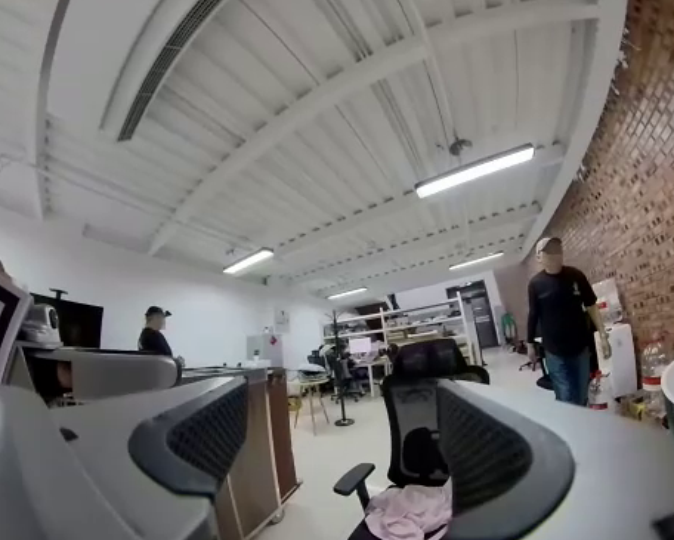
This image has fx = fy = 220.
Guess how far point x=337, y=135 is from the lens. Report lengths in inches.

Maybe 72.0 inches.

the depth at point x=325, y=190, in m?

Maybe 2.576 metres.

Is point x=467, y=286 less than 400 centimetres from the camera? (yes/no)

No.

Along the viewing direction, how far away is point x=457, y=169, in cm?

That's 177.4 centimetres.

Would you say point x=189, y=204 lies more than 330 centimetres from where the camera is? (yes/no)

No.

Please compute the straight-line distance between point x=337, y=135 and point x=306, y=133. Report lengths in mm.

Roughly 279 millimetres.

